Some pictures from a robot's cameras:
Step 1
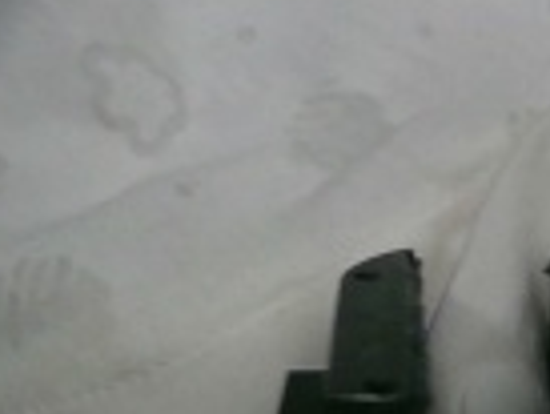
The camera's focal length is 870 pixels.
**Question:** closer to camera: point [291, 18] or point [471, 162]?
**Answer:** Point [471, 162], I think.

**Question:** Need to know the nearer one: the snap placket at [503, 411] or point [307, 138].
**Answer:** The snap placket at [503, 411] is closer to the camera.

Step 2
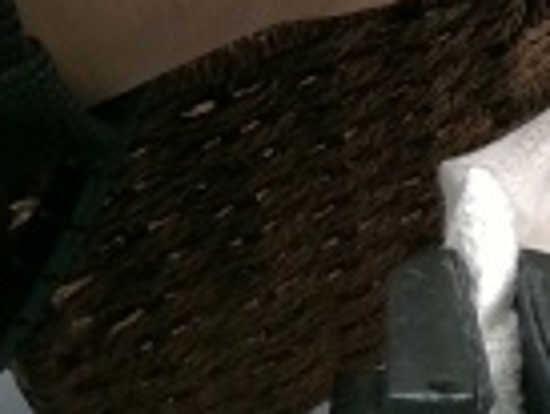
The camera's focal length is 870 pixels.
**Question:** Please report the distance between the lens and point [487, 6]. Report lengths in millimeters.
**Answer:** It's 221 mm away.

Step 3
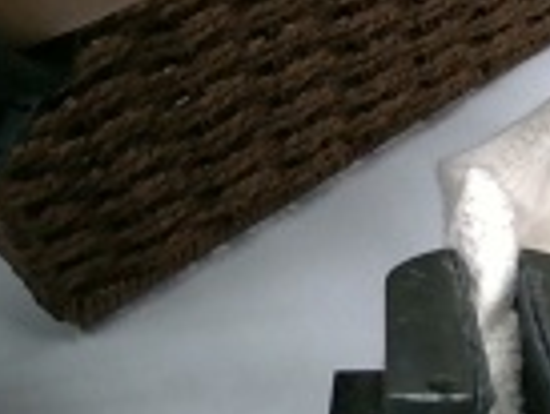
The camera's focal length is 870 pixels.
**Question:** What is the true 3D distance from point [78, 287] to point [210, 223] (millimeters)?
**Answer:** Around 41 mm.

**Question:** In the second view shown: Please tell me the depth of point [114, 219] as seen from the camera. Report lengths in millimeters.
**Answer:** The depth is 192 mm.

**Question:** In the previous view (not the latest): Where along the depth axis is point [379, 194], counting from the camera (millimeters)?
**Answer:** That's 230 mm.

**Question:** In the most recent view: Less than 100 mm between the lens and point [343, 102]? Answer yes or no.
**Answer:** No

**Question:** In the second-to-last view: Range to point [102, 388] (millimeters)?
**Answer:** It's about 212 mm away.

